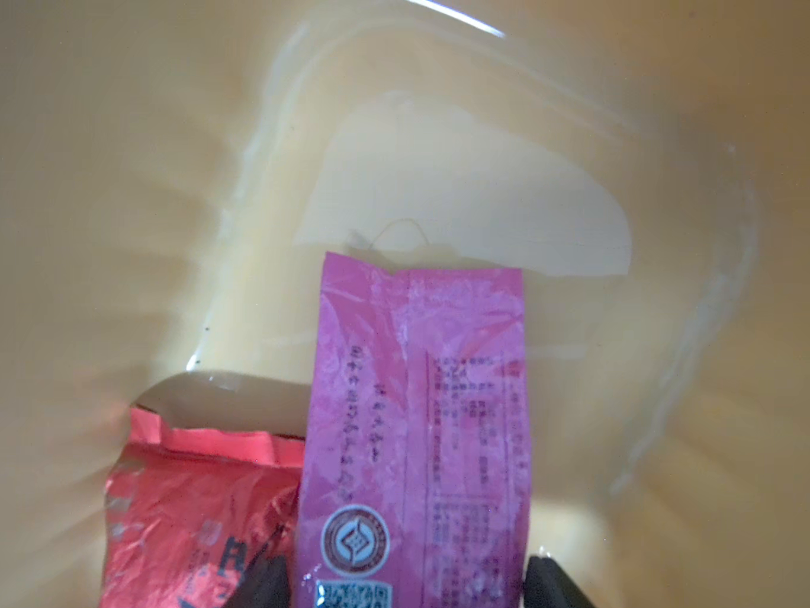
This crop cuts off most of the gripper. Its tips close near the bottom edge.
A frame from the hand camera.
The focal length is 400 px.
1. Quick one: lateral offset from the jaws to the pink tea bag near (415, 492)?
right by 0.2 centimeters
